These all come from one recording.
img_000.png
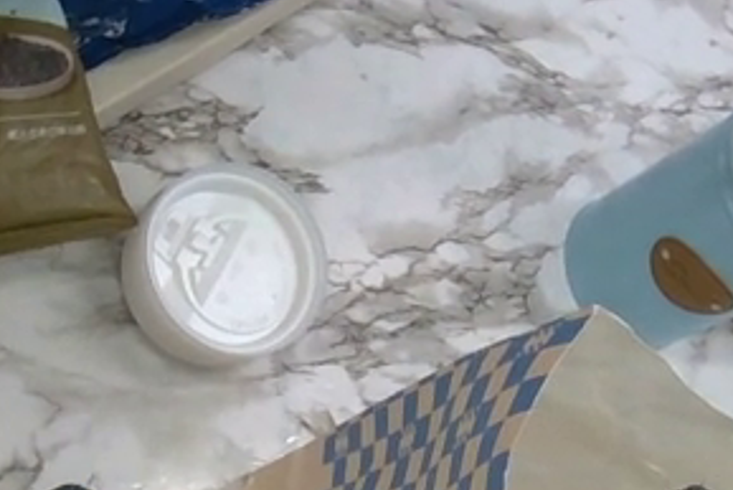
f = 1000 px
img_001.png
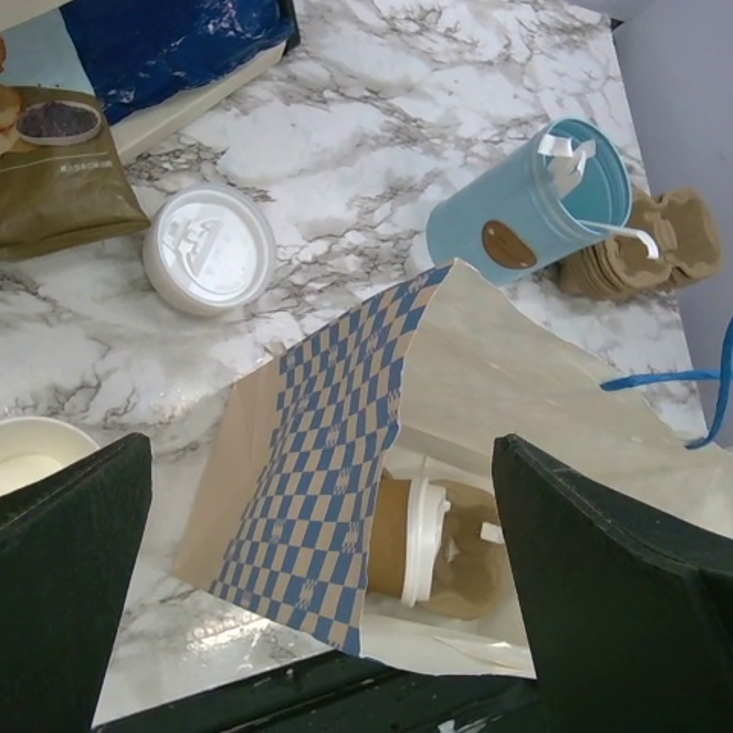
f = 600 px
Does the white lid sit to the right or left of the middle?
left
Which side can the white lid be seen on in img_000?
left
